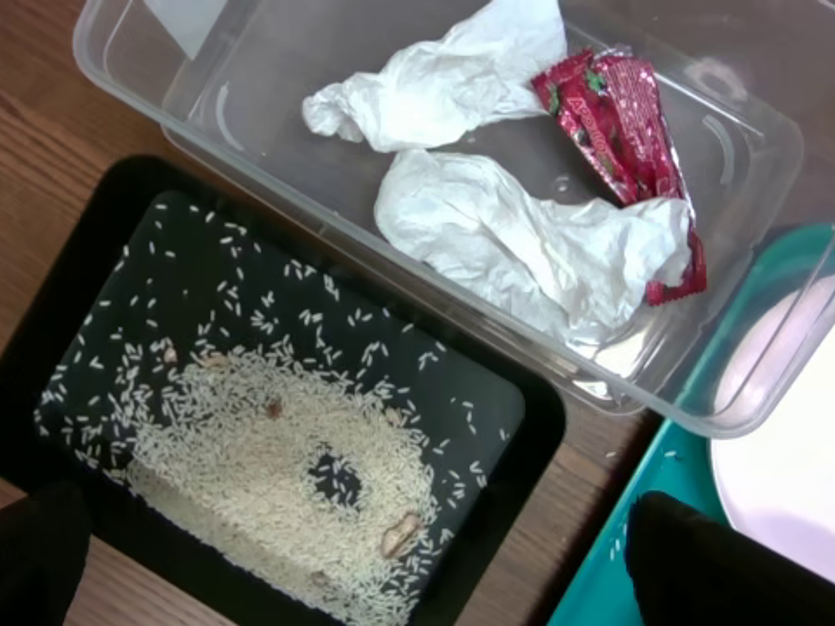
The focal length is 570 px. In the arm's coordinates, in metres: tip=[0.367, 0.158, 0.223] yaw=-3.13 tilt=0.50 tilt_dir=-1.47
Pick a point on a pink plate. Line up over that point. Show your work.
Pink plate: pixel (813, 477)
Going straight down, the gripper lands at: (377, 391)
Error right in the image ~ 0.238 m
Error up in the image ~ -0.042 m
Image right, in the arm's axes = (cos(yaw), sin(yaw)) = (cos(-3.13), sin(-3.13)) = (-1.000, -0.012)
Image up, in the arm's axes = (-sin(yaw), cos(yaw)) = (0.012, -1.000)
Move = error right * image right + error up * image up = 0.238 * (-1.000, -0.012) + (-0.042) * (0.012, -1.000) = (-0.239, 0.039) m
New position = tip + move = (0.367, 0.158) + (-0.239, 0.039) = (0.128, 0.197) m
Length of the move = sqrt((-0.239)**2 + 0.039**2) = 0.242 m
Already lined up (within 0.02 m)? 0.242 >= 0.02, so no
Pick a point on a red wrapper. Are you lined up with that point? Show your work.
Red wrapper: pixel (595, 89)
Going straight down, the gripper lands at: (377, 391)
Error right in the image ~ 0.108 m
Error up in the image ~ 0.156 m
Image right, in the arm's axes = (cos(yaw), sin(yaw)) = (cos(-3.13), sin(-3.13)) = (-1.000, -0.012)
Image up, in the arm's axes = (-sin(yaw), cos(yaw)) = (0.012, -1.000)
Move = error right * image right + error up * image up = 0.108 * (-1.000, -0.012) + 0.156 * (0.012, -1.000) = (-0.106, -0.157) m
New position = tip + move = (0.367, 0.158) + (-0.106, -0.157) = (0.261, 0.001) m
Length of the move = sqrt((-0.106)**2 + (-0.157)**2) = 0.189 m
Lined up (within 0.02 m)? 0.189 >= 0.02, so no
